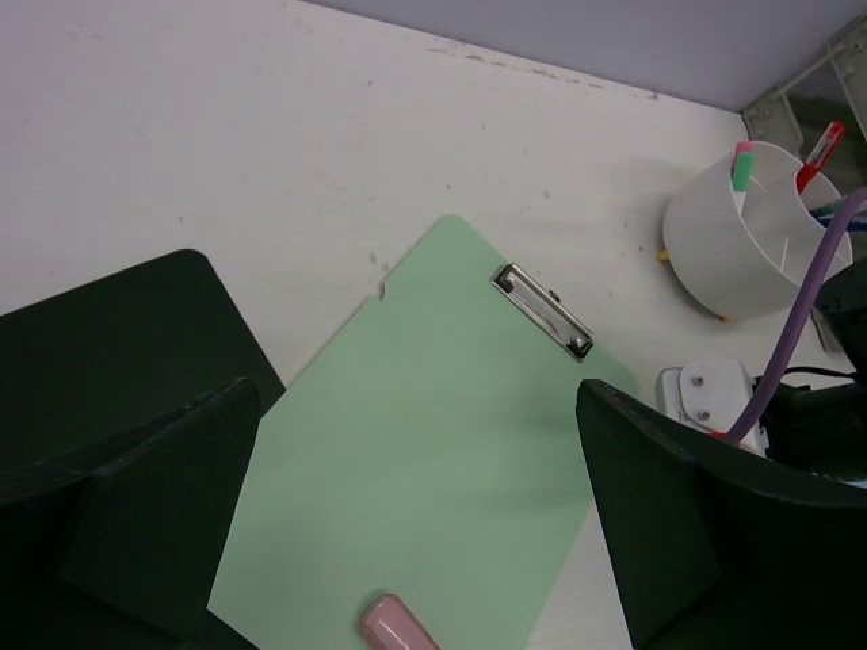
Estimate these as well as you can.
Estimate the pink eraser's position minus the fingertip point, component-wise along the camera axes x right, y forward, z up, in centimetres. (-1.8, 14.2, -14.7)
